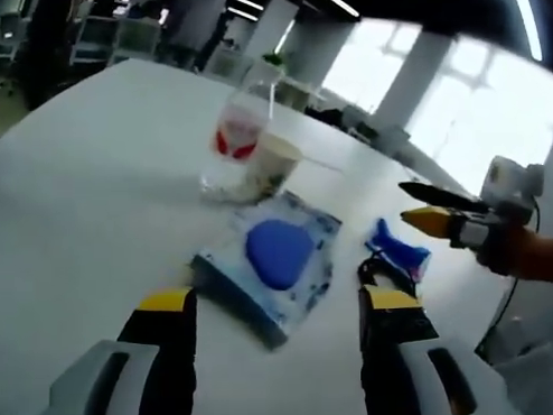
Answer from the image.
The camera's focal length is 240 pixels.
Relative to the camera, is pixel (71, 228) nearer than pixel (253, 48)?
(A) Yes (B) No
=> A
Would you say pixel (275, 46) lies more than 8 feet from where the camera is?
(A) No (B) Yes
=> B
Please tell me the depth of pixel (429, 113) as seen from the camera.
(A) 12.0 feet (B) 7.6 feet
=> B
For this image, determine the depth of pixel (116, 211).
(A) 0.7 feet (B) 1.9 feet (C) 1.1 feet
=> A
